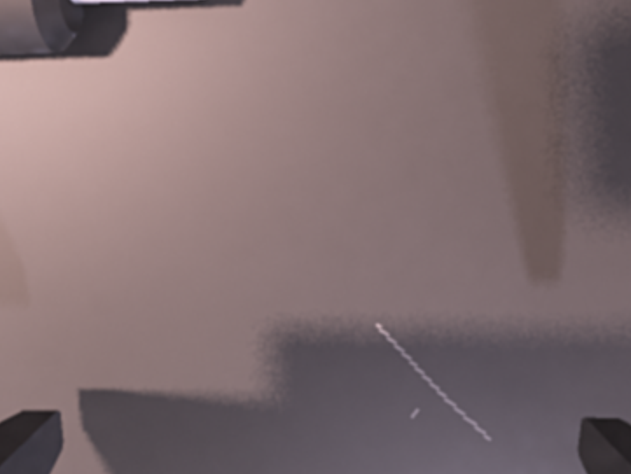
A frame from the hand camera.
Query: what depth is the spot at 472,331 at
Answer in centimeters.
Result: 11.0
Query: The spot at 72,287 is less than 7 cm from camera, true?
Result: nope
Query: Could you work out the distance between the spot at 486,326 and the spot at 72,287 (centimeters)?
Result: 6.5
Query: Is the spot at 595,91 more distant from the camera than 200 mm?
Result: nope
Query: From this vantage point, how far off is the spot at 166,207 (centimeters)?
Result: 10.4
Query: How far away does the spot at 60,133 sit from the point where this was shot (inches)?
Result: 4.0
